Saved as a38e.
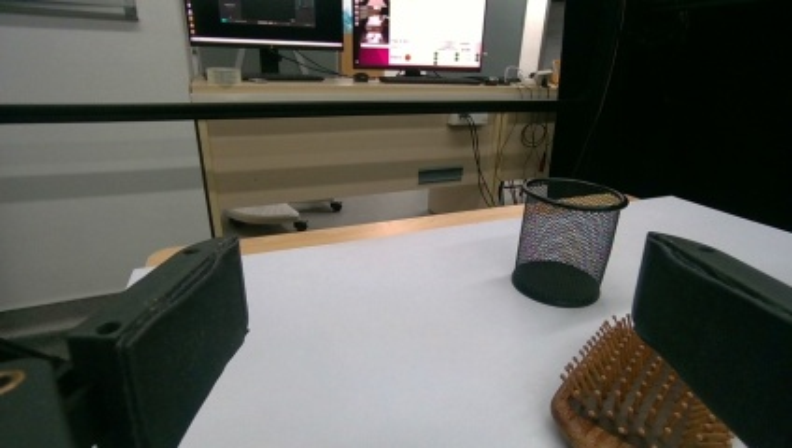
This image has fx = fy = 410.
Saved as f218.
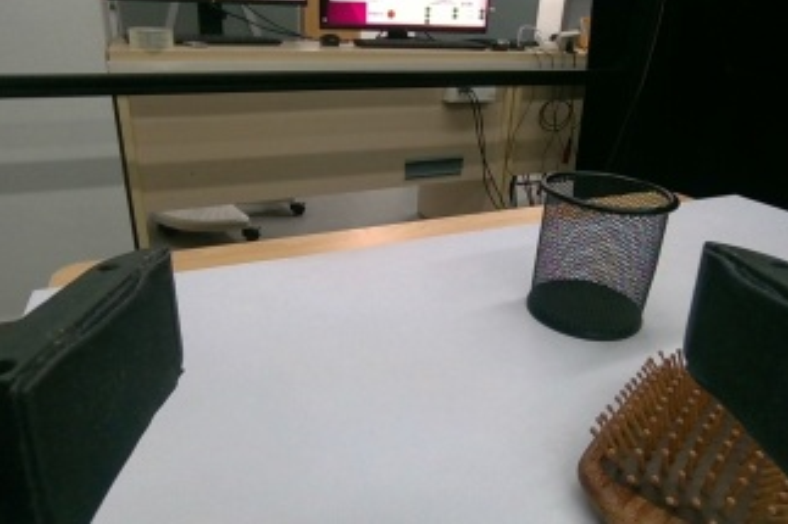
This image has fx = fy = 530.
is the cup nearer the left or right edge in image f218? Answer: Right.
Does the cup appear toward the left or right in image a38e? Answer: Right.
